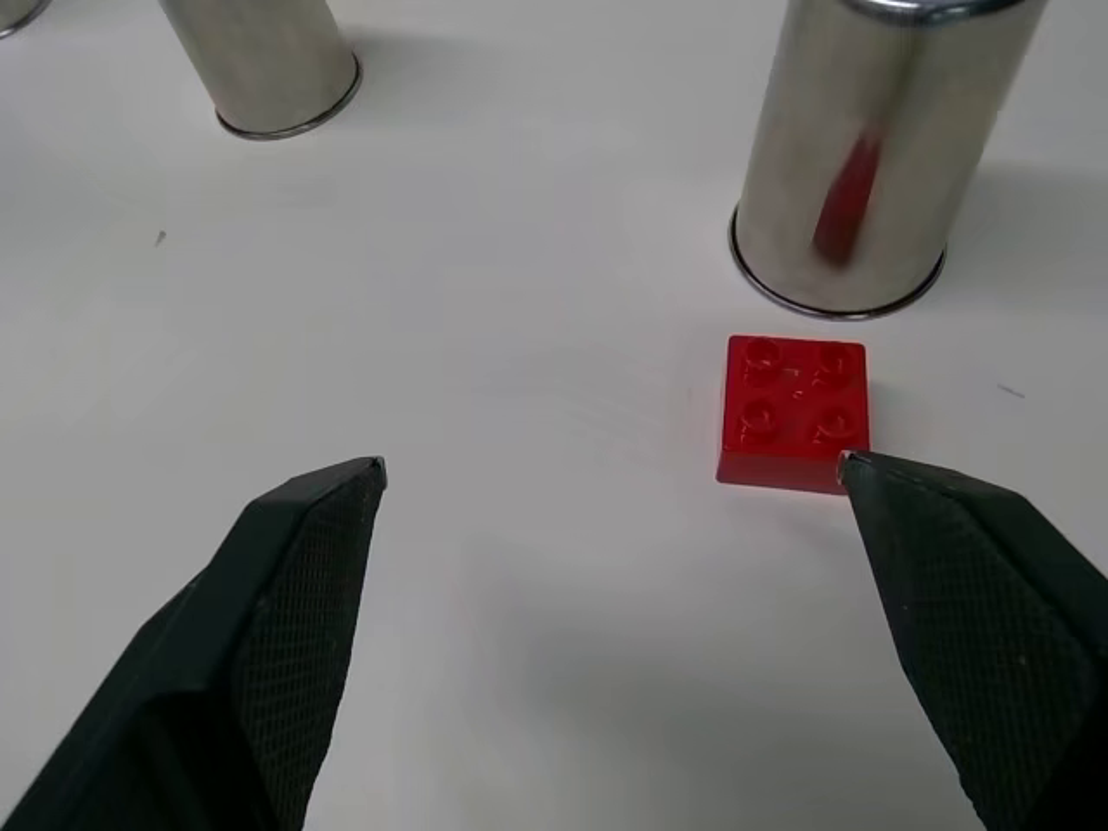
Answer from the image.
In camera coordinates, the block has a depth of 15.6 cm.
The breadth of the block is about 3.1 cm.
